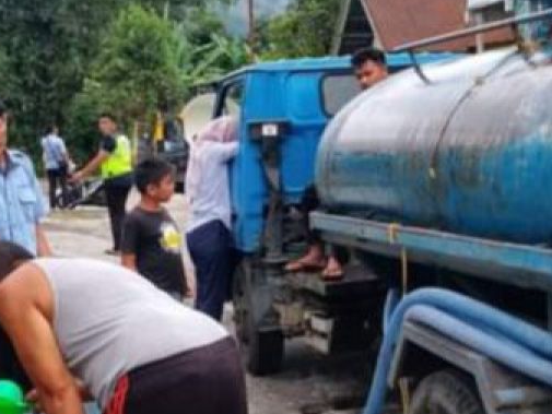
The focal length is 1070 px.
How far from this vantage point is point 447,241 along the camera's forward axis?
4.38 m

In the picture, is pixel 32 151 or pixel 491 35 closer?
pixel 491 35

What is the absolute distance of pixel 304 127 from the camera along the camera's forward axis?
24.6 ft

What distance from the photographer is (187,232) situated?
7.92 m

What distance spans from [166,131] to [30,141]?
561 cm

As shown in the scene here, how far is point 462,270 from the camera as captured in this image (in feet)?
14.4

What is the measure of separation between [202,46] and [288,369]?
89.1 ft

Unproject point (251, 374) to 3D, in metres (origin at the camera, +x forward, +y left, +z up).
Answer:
(7.93, 0.18, -1.25)

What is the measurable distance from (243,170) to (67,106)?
2449 cm

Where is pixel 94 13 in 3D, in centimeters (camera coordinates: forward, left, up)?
(3166, 537, 571)

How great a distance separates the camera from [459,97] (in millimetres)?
4628

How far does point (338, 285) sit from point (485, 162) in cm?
281

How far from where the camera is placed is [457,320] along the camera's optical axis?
12.8 feet

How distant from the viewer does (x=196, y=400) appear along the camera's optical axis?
3.01 m

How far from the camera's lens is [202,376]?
3.03 meters

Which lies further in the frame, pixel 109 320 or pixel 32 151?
pixel 32 151

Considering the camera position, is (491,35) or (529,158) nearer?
(529,158)

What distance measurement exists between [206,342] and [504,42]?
1109 cm

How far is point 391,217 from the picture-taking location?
17.2 feet

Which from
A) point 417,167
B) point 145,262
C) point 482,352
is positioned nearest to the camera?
point 482,352

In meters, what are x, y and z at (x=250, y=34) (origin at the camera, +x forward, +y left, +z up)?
(34.11, 0.80, 5.50)

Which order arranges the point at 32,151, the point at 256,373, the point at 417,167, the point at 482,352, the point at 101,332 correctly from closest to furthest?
1. the point at 101,332
2. the point at 482,352
3. the point at 417,167
4. the point at 256,373
5. the point at 32,151

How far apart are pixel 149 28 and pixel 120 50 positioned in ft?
3.14
